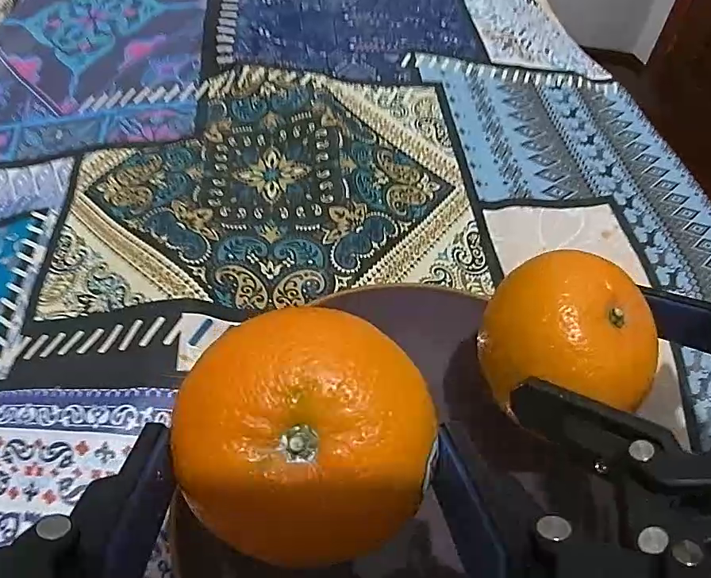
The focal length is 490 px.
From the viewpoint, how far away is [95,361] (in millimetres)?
175

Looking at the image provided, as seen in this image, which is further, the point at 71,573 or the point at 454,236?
the point at 454,236

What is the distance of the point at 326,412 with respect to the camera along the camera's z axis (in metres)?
0.096

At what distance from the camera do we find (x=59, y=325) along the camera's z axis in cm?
18.9

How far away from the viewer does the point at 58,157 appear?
0.826 feet

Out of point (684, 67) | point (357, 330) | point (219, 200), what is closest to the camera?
point (357, 330)

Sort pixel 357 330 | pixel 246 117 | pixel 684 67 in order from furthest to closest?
pixel 684 67, pixel 246 117, pixel 357 330

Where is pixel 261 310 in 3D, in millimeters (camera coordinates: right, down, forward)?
(-40, 9, 205)

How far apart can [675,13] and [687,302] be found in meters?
2.156

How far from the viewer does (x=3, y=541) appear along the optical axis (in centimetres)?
12.4

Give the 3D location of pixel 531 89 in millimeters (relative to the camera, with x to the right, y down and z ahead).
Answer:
(138, -153, 338)

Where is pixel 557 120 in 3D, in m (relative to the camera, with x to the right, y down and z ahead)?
(0.151, -0.124, 0.325)

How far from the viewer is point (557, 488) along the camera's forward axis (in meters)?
0.175

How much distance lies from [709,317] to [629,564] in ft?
0.384

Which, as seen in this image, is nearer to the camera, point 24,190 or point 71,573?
point 71,573

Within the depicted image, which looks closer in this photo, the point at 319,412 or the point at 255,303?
the point at 319,412

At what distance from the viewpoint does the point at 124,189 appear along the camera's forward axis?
0.242m

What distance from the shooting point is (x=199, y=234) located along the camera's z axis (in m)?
0.219

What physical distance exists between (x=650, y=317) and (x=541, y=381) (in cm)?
5.1

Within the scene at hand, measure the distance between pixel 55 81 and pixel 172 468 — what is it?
1.010ft

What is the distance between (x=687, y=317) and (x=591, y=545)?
0.120 metres

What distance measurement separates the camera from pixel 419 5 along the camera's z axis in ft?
1.176

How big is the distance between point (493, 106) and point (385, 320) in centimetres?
20.2
